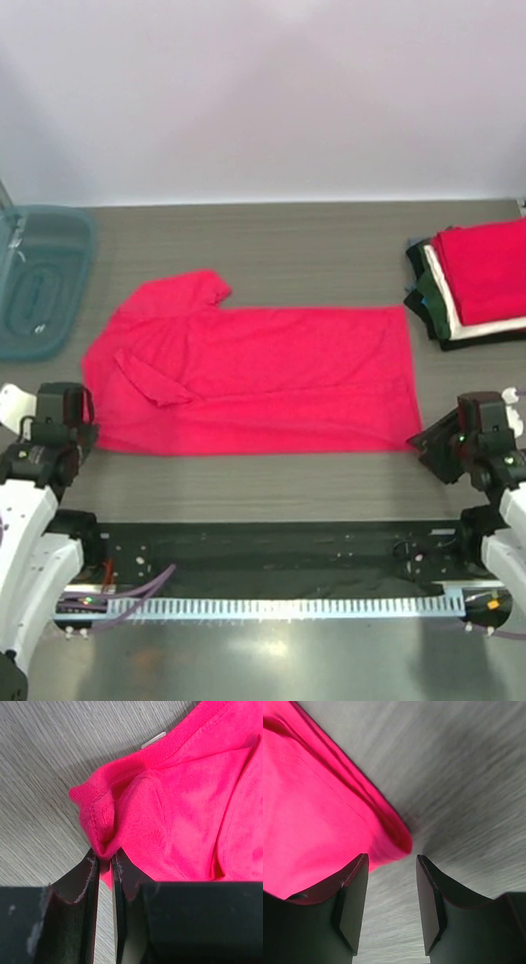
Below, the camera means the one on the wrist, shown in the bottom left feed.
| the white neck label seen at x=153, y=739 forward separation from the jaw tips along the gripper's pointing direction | 0.095 m |
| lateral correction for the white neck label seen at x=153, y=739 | Right |
